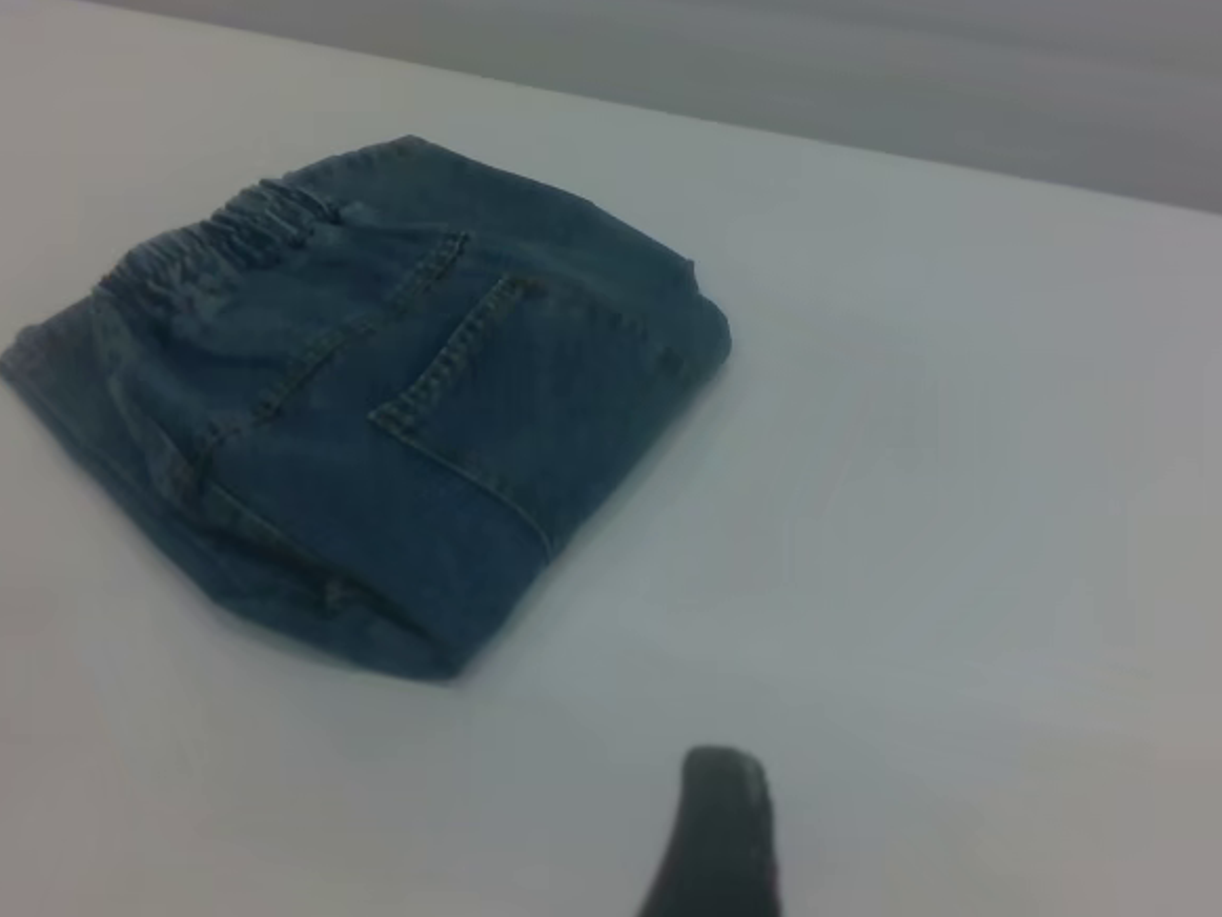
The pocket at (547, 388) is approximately 10.2 centimeters in width.
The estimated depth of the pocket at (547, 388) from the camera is 56.5 centimeters.
